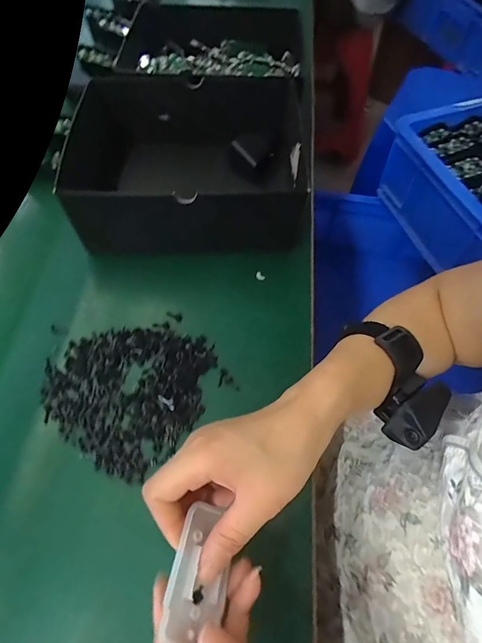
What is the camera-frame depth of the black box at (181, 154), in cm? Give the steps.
Opposite edges: (57, 173), (306, 173)
Real size across the view: about 29.1 cm
Size in the image = 306 - 57 = 249 px
Focal length: about 360 px
Distance from the camera = focal length * real size / size in the image = 360 * 29.1 / 249 = 42.1 cm
